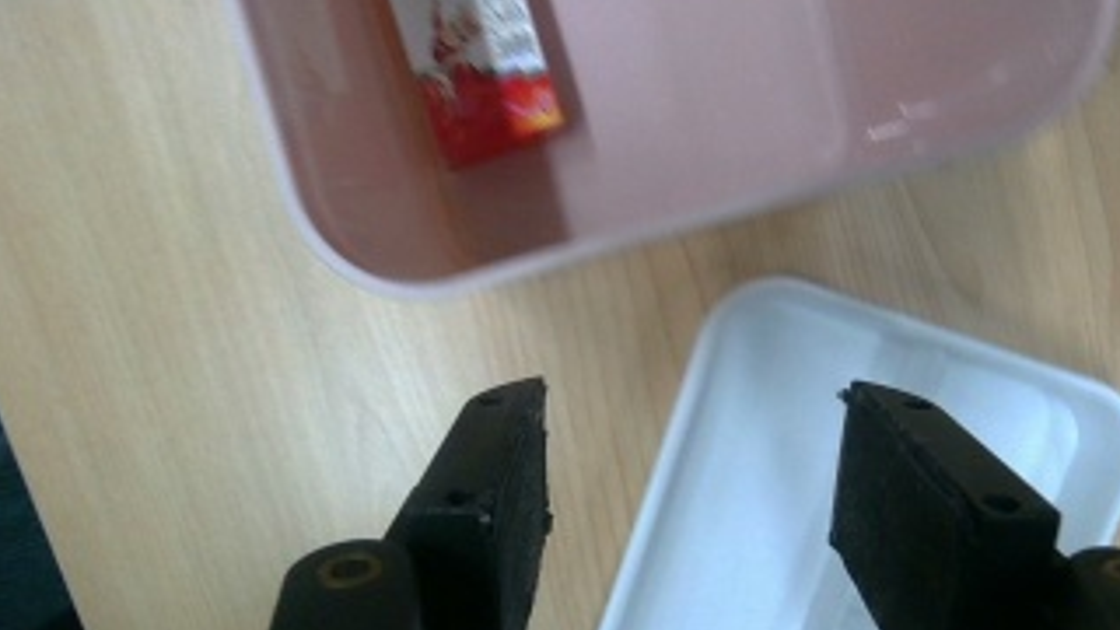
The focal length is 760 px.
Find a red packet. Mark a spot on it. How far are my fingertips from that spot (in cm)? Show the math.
Where the fingertips would meet: at (678, 453), depth ~ 11.2 cm
Red packet: at (477, 68), depth ~ 23.4 cm
Forward = object depth - fingertip depth = 23.4 - 11.2 = 12.2 cm
Right of the fingertips ~ -5.2 cm
Down from the fingertips ~ -11.2 cm
Total distance = sqrt(forward**2 + right**2 + down**2) = sqrt(12.2**2 + (-5.2)**2 + (-11.2)**2) = 17.4 cm
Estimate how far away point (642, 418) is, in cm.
27.9
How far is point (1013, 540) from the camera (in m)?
0.07
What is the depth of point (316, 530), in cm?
28.1
